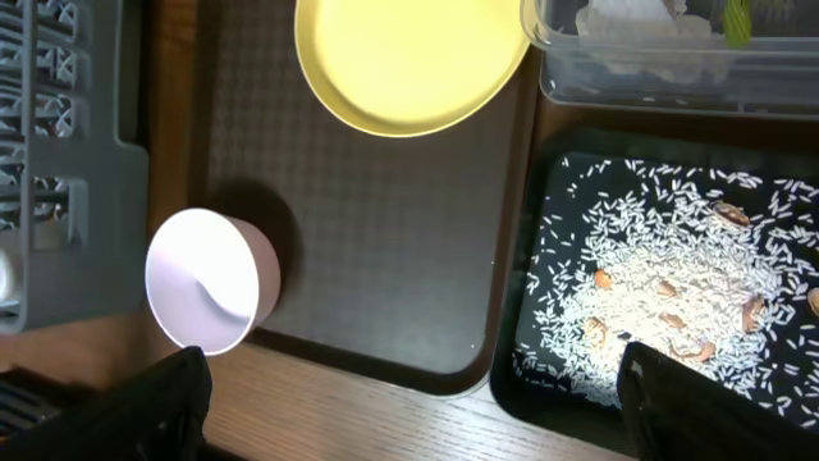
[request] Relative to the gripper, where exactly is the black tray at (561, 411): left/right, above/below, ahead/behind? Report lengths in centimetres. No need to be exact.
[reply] 11 right, 16 down and 13 forward
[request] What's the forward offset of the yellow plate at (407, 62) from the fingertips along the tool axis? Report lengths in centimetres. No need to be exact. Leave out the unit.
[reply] 27
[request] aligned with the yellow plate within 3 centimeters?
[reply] No.
